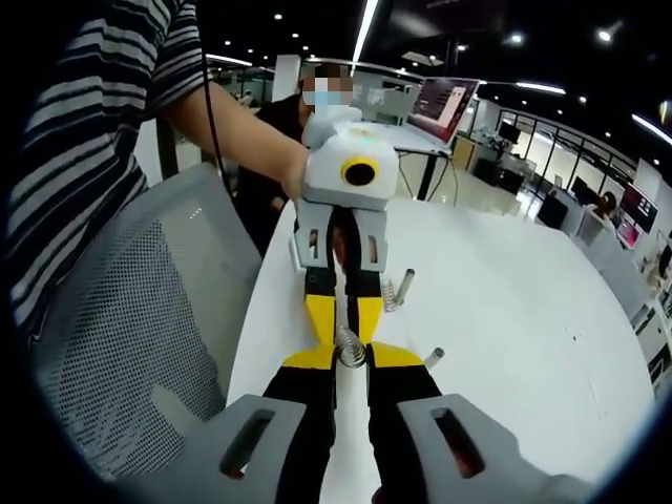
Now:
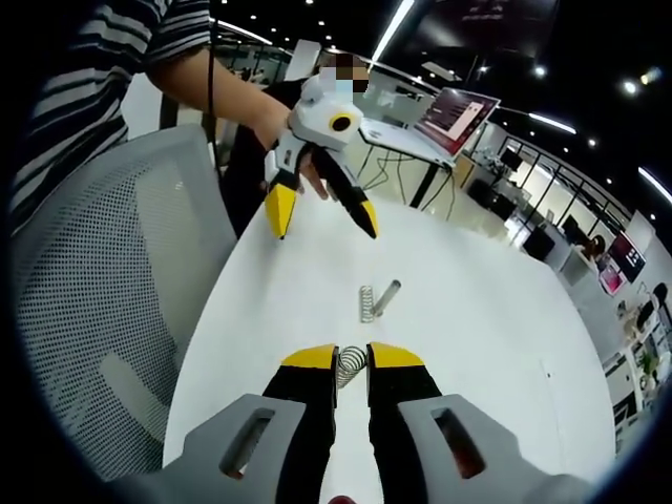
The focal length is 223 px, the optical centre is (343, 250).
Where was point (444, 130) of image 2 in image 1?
[434, 120]
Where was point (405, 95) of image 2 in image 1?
[393, 88]
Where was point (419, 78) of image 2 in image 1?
[403, 69]
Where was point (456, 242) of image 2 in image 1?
[466, 225]
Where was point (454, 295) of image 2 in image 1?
[470, 276]
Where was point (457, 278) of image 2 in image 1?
[471, 259]
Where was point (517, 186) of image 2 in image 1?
[520, 158]
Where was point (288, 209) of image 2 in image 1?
moved
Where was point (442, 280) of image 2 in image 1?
[457, 264]
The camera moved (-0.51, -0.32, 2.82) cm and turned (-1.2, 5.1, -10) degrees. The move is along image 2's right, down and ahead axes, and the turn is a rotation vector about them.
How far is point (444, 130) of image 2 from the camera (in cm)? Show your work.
Match in image 1: (434, 120)
Lens distortion: too large to triangulate
Depth by eye: about 56.4 cm
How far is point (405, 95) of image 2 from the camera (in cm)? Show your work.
Match in image 1: (393, 88)
Lens distortion: too large to triangulate
Depth by eye: about 413.9 cm
